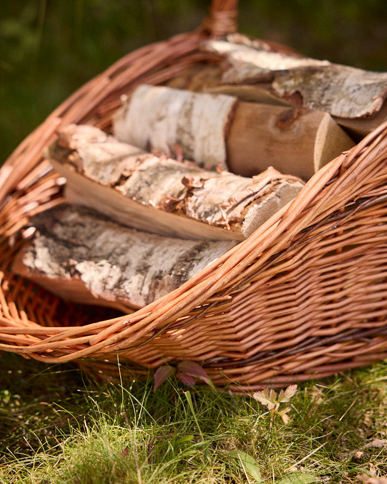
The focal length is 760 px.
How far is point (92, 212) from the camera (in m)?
1.027
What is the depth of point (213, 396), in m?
0.851
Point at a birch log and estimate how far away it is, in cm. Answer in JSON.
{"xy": [165, 189], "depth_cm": 89.5}
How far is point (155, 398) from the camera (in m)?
0.856
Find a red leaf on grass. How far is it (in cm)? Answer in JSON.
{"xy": [193, 370], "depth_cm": 83.2}
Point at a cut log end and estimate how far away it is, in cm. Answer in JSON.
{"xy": [329, 142], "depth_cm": 90.0}
